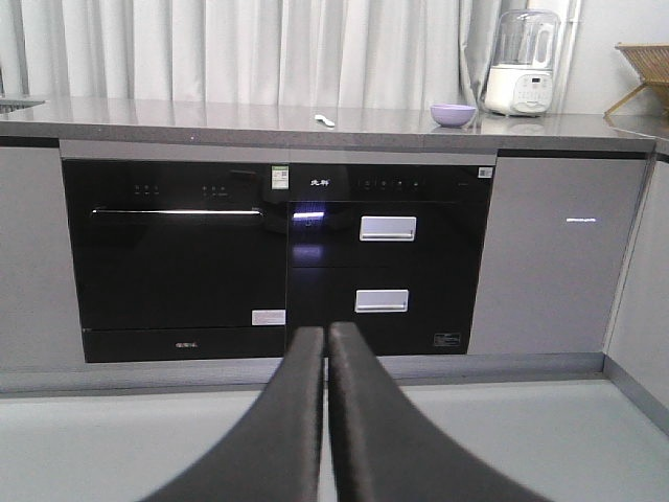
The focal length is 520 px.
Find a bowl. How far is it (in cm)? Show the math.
Location: (452, 114)
Edge pixels: (431, 116), (475, 116)
Size in the image = 475 − 431 = 44 px
Actual size ≈ 12.4 cm
Distance from the camera = focal length × actual size ÷ size in the image = 520 × 12.4 ÷ 44 = 146.5 cm
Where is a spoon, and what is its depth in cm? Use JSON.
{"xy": [325, 120], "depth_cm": 151.5}
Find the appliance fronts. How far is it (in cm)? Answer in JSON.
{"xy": [178, 261], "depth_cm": 147.3}
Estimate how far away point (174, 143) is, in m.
1.366
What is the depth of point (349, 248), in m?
1.524
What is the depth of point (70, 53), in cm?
186.6
